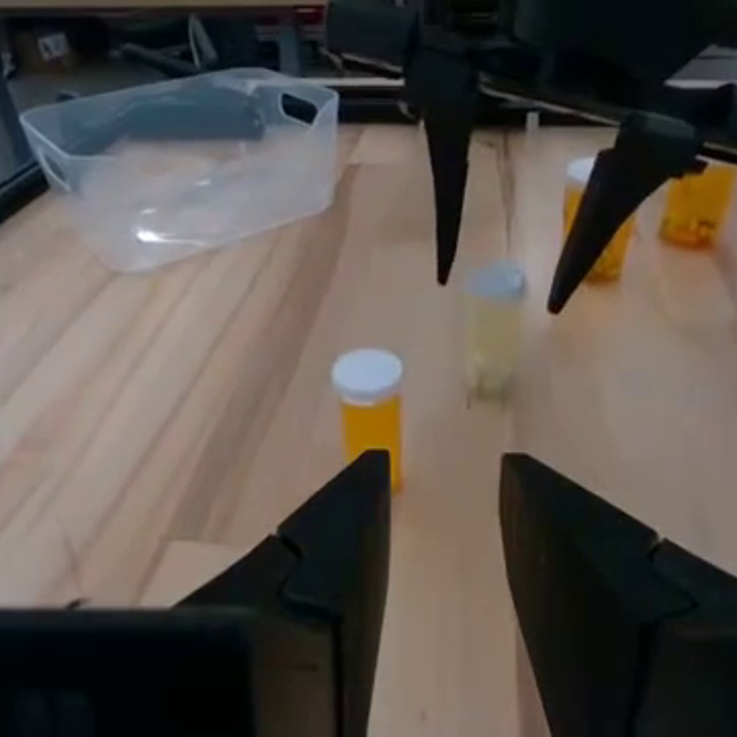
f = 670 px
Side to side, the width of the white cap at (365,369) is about 26 millimetres.
